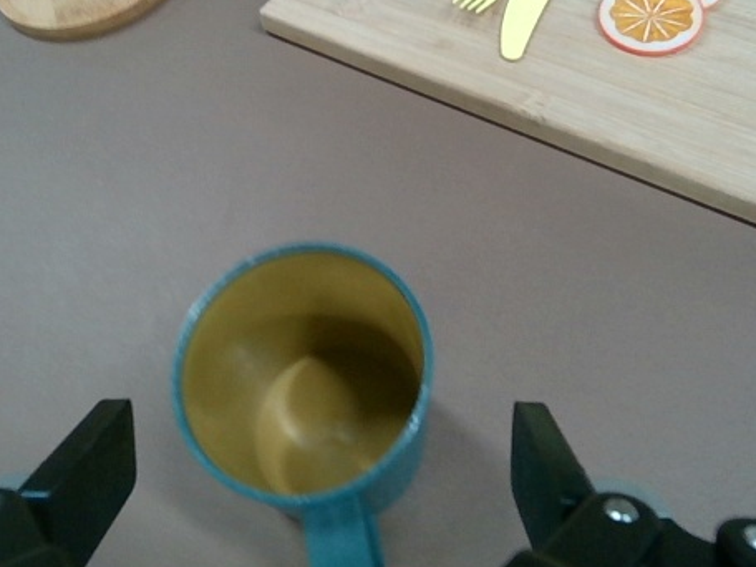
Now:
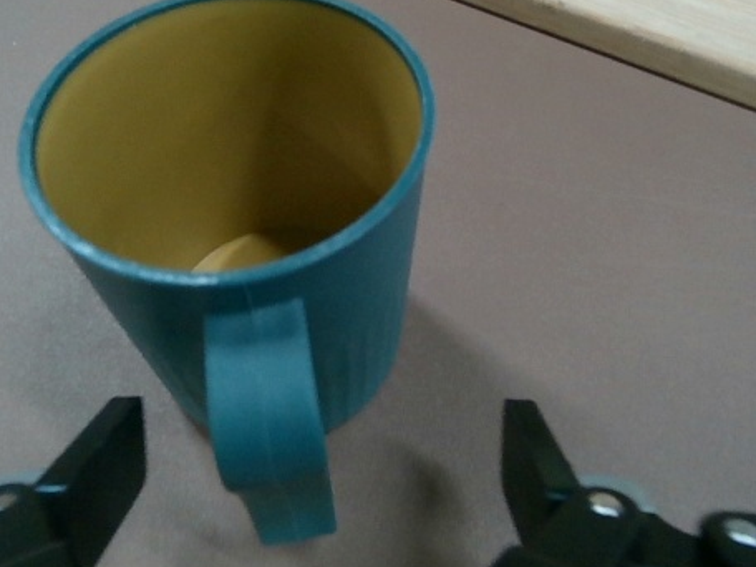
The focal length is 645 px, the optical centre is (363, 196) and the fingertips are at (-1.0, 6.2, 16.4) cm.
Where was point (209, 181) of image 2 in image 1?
[276, 339]
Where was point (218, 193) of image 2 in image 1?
[282, 342]
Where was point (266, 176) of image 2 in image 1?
[316, 326]
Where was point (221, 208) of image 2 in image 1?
[283, 348]
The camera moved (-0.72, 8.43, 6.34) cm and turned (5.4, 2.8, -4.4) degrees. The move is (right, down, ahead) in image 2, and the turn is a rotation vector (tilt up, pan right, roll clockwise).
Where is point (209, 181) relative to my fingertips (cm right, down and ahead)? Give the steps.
In image 1: (276, 339)
Lens distortion: small
Without the rotation = (276, 339) rotated by (-5.4, -2.8, 4.4) degrees = (228, 397)
Disparity in y = 397 - 181 = 216 px
Pixels from centre = 397 - 196 = 201 px
Depth = (focal length · move down - pixels from centre · move ahead) / disparity = (645 · 8.43 - 201 · 6.34) / 216 = (5437.35 - 1274.34) / 216 = 4163.01 / 216 = 19.3 cm
Right of the camera = (x - centre x) · depth / focal length = (209 - 363) · 19.3 / 645 = -4.6 cm
Down from the camera = (y - centre y) · depth / focal length = (181 - 196) · 19.3 / 645 = -0.4 cm
Offset = (right, down, depth) - fingertips = (-4.6, -0.4, 19.3) - (-1.0, 6.2, 16.4) = (-3.6, -6.6, 2.9) cm
Between the fingers? no
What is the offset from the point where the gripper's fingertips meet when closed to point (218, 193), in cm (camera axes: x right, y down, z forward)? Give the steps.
In image 1: (282, 342)
Lens distortion: small
Without the rotation = (282, 342) rotated by (-5.4, -2.8, 4.4) degrees = (233, 401)
Disparity in y = 401 - 193 = 208 px
Pixels from centre = 401 - 196 = 205 px
Depth = (focal length · move down - pixels from centre · move ahead) / disparity = (645 · 8.43 - 205 · 6.34) / 208 = (5437.35 - 1299.7) / 208 = 4137.65 / 208 = 19.9 cm
Right of the camera = (x - centre x) · depth / focal length = (218 - 363) · 19.9 / 645 = -4.5 cm
Down from the camera = (y - centre y) · depth / focal length = (193 - 196) · 19.9 / 645 = -0.1 cm
Offset = (right, down, depth) - fingertips = (-4.5, -0.1, 19.9) - (-1.0, 6.2, 16.4) = (-3.5, -6.3, 3.5) cm
Between the fingers? no
